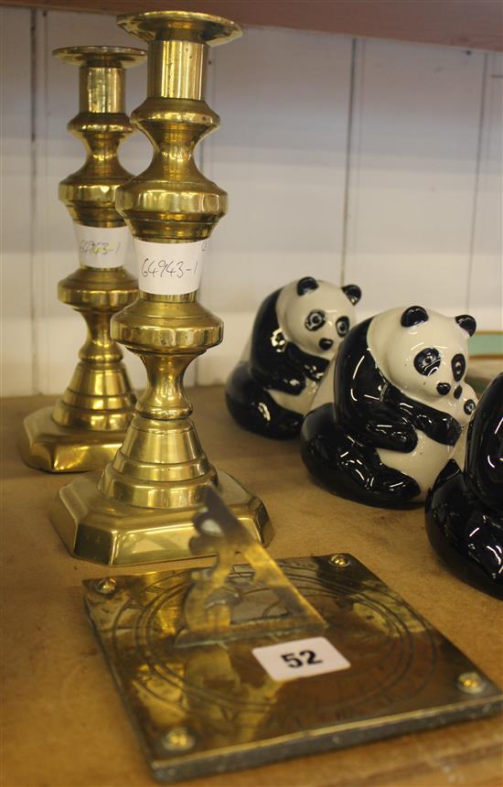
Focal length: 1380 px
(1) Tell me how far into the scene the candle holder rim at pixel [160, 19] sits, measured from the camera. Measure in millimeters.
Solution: About 622 millimeters
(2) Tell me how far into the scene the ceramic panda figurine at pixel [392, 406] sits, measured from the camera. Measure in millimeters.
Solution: About 725 millimeters
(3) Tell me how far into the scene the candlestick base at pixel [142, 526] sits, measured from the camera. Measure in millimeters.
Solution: About 648 millimeters
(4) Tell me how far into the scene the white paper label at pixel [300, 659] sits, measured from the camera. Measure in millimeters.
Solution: About 550 millimeters
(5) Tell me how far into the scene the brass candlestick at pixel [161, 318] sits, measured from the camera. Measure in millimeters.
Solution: About 654 millimeters
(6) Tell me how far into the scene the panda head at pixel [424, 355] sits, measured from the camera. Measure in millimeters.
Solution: About 713 millimeters
